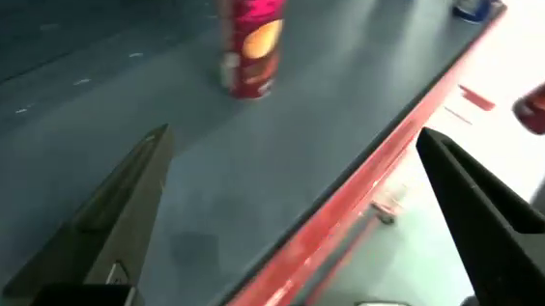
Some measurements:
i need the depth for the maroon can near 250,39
32.6 centimeters
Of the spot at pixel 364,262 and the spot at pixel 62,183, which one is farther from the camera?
The spot at pixel 364,262
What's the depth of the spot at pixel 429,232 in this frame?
134.0 centimeters
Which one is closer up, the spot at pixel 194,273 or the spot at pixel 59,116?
The spot at pixel 194,273
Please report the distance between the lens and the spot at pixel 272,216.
30.2 centimeters
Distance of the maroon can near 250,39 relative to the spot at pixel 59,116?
24.1 centimeters
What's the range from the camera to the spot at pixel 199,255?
27.8 centimeters
